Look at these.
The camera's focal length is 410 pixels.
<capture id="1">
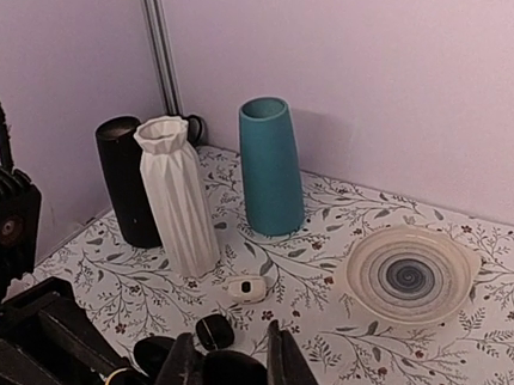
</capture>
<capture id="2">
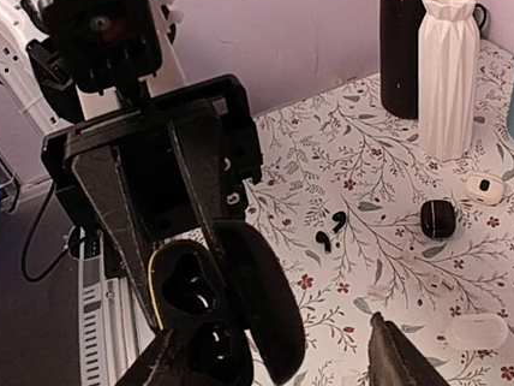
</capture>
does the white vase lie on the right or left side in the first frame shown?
left

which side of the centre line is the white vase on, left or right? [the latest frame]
right

